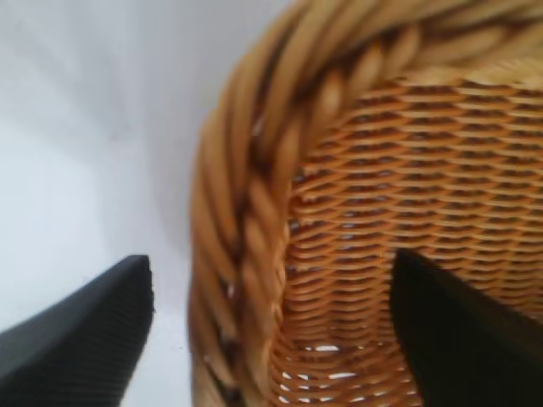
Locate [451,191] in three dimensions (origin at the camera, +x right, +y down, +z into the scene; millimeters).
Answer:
(70, 0, 177)

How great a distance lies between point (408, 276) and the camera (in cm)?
11.0

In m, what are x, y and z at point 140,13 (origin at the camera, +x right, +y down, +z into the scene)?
(-0.042, -0.055, 0.135)

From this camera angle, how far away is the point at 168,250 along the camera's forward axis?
0.571 feet

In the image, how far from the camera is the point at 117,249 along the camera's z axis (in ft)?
0.555

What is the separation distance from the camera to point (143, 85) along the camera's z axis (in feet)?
0.475

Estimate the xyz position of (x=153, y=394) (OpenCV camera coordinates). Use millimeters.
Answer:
(-58, 95, 207)

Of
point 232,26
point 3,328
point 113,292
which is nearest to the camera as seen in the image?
point 113,292

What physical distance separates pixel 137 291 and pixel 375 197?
97mm

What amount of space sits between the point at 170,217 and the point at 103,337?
79 mm

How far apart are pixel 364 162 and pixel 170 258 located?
85 millimetres

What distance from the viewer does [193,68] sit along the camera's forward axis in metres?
0.146

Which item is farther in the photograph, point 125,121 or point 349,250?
point 349,250

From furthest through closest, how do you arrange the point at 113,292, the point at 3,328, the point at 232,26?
the point at 3,328
the point at 232,26
the point at 113,292

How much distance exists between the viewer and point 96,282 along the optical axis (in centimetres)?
10.0

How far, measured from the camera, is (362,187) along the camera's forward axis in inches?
6.60

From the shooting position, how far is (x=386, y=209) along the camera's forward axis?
0.174 meters

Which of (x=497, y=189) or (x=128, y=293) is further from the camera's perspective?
(x=497, y=189)

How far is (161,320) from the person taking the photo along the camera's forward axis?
18.9cm

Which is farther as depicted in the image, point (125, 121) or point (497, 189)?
point (497, 189)

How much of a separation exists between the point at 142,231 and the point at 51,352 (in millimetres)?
99

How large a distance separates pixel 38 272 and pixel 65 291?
13mm

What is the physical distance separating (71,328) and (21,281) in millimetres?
106
